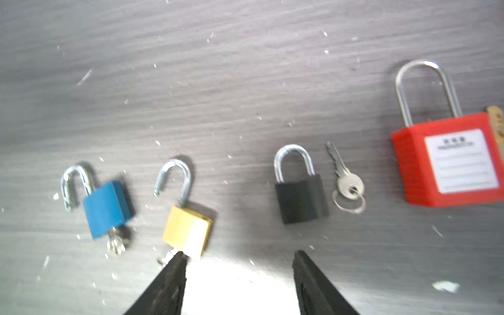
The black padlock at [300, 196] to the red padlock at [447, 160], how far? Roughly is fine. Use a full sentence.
The black padlock at [300, 196] and the red padlock at [447, 160] sit about 8 centimeters from each other.
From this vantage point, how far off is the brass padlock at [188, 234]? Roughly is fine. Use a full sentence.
The brass padlock at [188, 234] appears at a camera distance of 13 centimeters.
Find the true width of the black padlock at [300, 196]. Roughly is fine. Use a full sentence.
For the black padlock at [300, 196], the width is 3 centimeters.
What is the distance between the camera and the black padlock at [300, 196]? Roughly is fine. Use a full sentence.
The black padlock at [300, 196] is at a depth of 12 centimeters.
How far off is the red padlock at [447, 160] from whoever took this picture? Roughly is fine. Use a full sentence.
The z-distance from the camera to the red padlock at [447, 160] is 10 centimeters.
